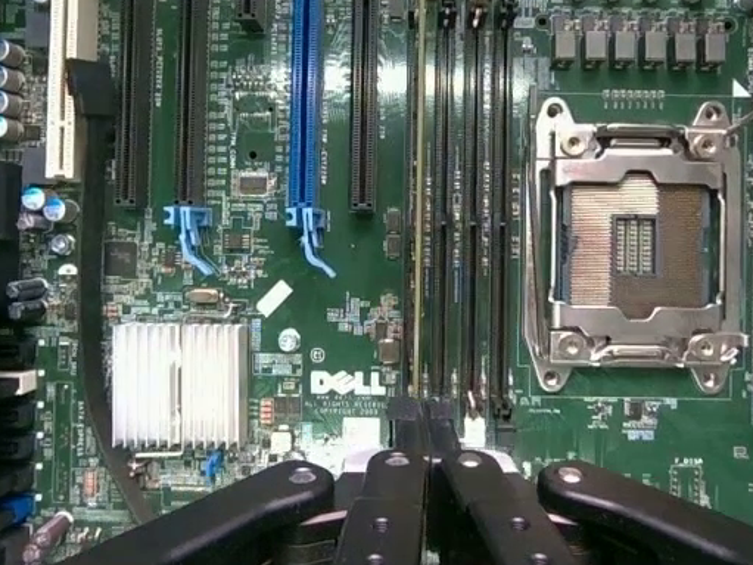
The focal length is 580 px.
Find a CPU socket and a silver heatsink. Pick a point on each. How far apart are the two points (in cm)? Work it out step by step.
CPU socket: at (632, 208), depth ~ 20.3 cm
Silver heatsink: at (180, 375), depth ~ 19.9 cm
Gap in the image plane ~ 16.7 cm
Depth gap = 20.3 - 19.9 = 0.4 cm
Total distance = sqrt(gap in the image plane**2 + depth gap**2) = sqrt(16.7**2 + 0.4**2) = 16.7 cm
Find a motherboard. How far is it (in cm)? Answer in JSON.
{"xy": [422, 154], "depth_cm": 20.4}
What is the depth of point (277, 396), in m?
0.20
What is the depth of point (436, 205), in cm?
20.4
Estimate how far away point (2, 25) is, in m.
0.21
